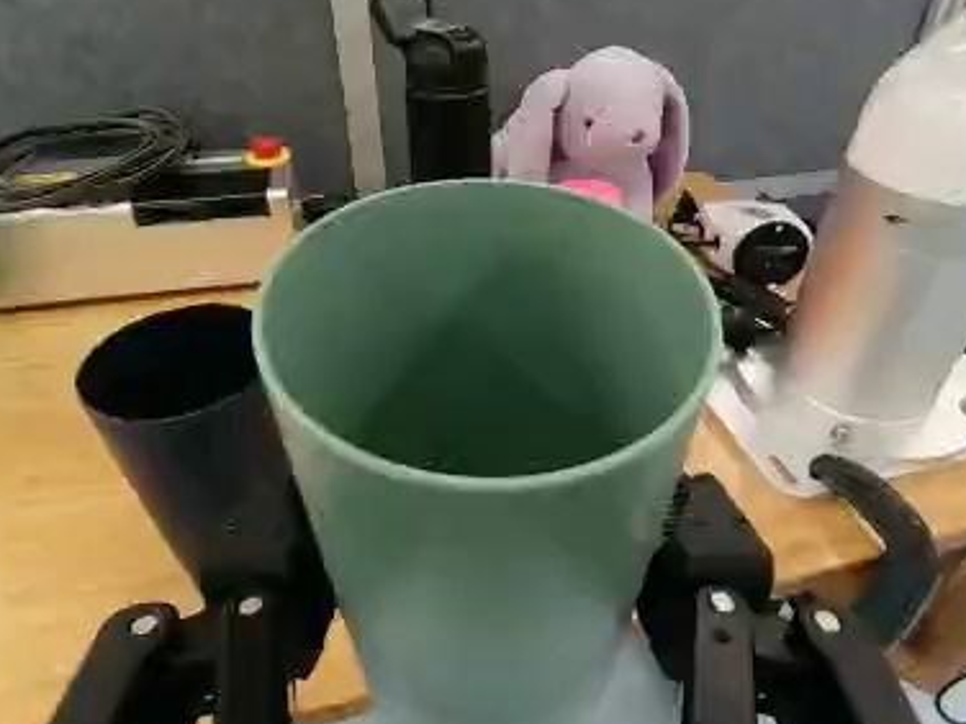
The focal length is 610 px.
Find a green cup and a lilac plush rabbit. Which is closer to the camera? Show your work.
Green cup: pixel (486, 355), depth ≈ 14.5 cm
Lilac plush rabbit: pixel (607, 119), depth ≈ 60.4 cm
Comparison: 14.5 < 60.4
Closer to the camera: green cup
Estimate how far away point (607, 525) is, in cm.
8.5
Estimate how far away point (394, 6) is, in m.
0.684
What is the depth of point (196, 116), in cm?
72.1
